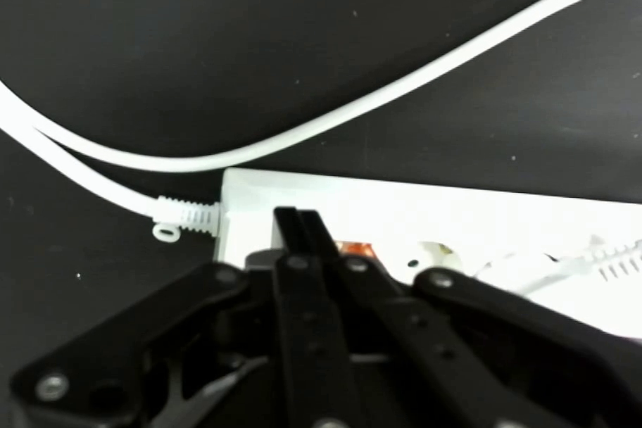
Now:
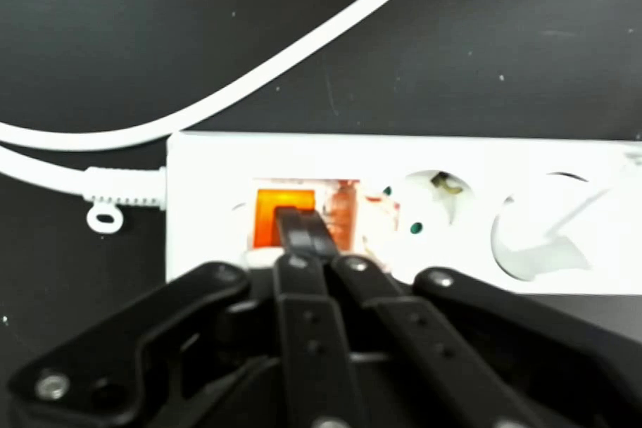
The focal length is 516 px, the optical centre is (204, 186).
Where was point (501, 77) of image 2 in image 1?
[513, 157]
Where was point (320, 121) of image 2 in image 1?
[353, 170]
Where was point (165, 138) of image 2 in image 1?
[222, 171]
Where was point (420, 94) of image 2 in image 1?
[442, 160]
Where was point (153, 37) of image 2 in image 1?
[224, 90]
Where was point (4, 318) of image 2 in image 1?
[78, 275]
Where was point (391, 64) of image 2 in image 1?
[422, 134]
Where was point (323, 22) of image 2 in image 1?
[372, 96]
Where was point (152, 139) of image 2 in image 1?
[211, 168]
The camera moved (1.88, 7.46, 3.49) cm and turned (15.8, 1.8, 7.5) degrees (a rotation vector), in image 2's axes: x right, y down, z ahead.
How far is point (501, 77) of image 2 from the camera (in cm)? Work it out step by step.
Same point in image 1: (513, 157)
Lens distortion: small
With the camera's turn undone = (513, 157) rotated by (-15.8, -1.8, -7.5) degrees = (498, 261)
Shift in y = 261 − 77 = 184 px
Pixels from centre = 261 − 186 = 75 px
Depth = (focal length × move down − pixels from centre × move ahead) / shift = (516 × 7.46 − 75 × 3.49) / 184 = (3849.36 − 261.75) / 184 = 3587.61 / 184 = 19.5 cm
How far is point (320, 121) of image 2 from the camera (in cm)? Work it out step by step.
Same point in image 1: (353, 170)
Lens distortion: small
With the camera's turn undone = (353, 170) rotated by (-15.8, -1.8, -7.5) degrees = (345, 295)
Shift in y = 295 − 121 = 174 px
Pixels from centre = 295 − 186 = 109 px
Depth = (focal length × move down − pixels from centre × move ahead) / shift = (516 × 7.46 − 109 × 3.49) / 174 = (3849.36 − 380.41) / 174 = 3468.95 / 174 = 19.9 cm
